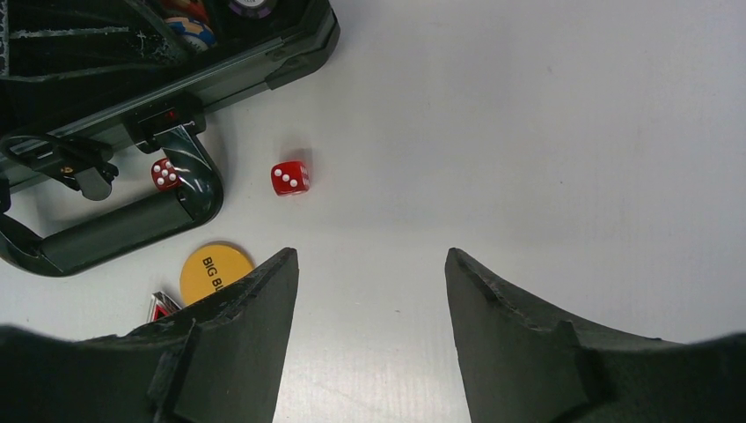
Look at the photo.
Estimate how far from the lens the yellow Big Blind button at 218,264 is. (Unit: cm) Close to 22.9 cm.
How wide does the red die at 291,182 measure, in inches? 0.8 in, roughly.
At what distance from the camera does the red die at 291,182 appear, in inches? Depth: 8.3 in.
